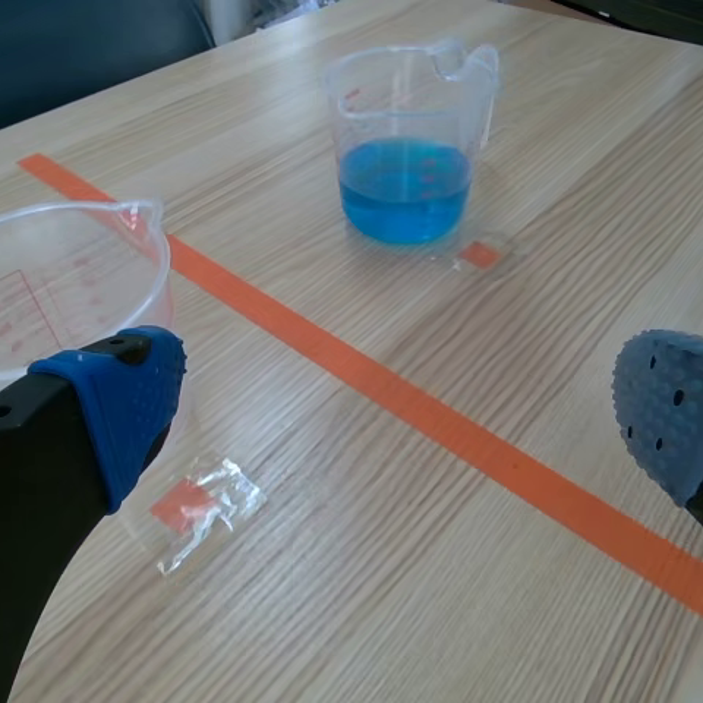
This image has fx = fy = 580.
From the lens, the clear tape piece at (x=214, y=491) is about 23.4 centimeters away.
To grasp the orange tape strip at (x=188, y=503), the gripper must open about 1.9 centimeters.
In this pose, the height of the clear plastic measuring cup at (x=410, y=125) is 8.6 centimeters.
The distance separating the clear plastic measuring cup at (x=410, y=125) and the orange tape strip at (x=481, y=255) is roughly 9.1 centimeters.
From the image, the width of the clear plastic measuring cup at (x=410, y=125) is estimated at 8.4 centimeters.
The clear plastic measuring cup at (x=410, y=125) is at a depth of 28.1 centimeters.
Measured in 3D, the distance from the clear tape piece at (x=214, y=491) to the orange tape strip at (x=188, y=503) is 1.1 centimeters.
